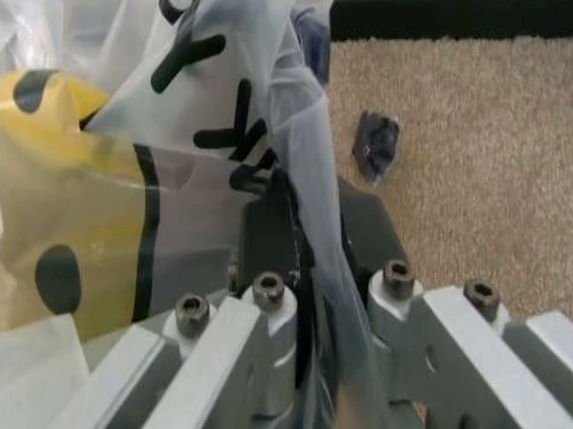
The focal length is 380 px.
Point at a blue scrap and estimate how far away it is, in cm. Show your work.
Location: (373, 145)
Opposite edges: (353, 141), (395, 152)
Apparent span = √((395 - 353)² + (152 - 141)²) = 43 px
Physical span ≈ 4.3 cm
Depth = focal length × physical span / apparent span = 380 × 4.3 / 43 = 38.0 cm
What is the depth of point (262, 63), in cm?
11.7
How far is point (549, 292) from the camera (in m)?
0.307
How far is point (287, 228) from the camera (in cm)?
10.7
